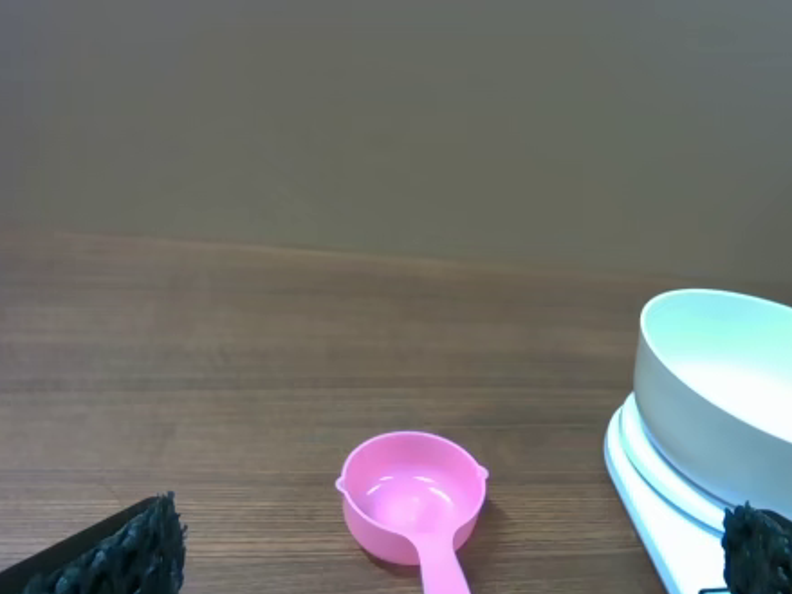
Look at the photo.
Input: Which half of the photo should I crop off to remove the part of the white scale at pixel (677, 513), right or left?
A) left
B) right
Output: B) right
Input: Would the white scale at pixel (677, 513) be on the left or right hand side of a person facing the camera head-on?
A) right
B) left
Output: B) left
